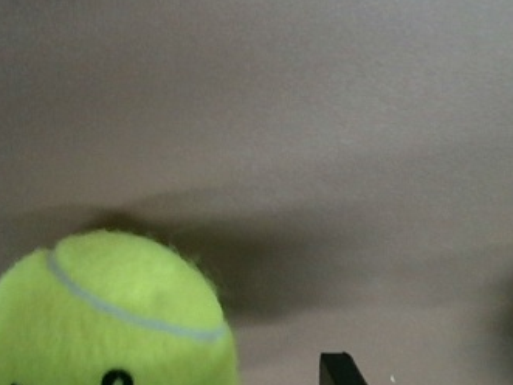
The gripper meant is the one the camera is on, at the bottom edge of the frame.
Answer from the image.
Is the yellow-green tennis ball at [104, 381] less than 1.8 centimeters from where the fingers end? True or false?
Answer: false
